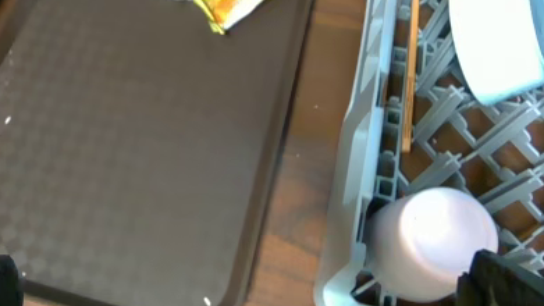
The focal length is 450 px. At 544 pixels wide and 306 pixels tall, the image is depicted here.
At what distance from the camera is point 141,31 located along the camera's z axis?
441 mm

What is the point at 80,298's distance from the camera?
0.34 m

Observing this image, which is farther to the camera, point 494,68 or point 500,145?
point 500,145

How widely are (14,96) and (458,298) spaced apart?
0.42 metres

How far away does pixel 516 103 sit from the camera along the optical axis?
0.40 m

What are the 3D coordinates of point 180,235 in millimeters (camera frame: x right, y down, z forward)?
(-75, 67, 368)

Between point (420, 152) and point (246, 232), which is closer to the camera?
point (246, 232)

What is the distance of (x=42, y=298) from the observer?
341 millimetres

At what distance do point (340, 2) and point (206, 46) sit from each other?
14.9cm

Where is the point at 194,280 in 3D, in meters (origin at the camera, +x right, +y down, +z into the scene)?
(-0.062, 0.100, 0.356)

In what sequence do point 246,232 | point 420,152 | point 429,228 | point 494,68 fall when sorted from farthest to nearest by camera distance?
1. point 420,152
2. point 246,232
3. point 494,68
4. point 429,228

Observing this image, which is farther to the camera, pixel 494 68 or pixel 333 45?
pixel 333 45

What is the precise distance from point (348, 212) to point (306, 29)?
219mm

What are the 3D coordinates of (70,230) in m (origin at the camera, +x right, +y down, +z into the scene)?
(-0.167, 0.064, 0.364)

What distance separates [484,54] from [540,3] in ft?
0.26

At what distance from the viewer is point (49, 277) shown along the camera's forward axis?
34.9 cm

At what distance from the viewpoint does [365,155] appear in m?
0.30

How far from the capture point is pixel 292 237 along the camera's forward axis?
375 millimetres

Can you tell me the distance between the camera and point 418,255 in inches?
10.93

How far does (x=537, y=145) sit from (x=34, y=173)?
0.44 m

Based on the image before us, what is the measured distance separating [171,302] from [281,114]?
0.18m

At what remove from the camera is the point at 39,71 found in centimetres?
41.8

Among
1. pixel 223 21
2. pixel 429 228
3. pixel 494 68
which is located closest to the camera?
pixel 429 228
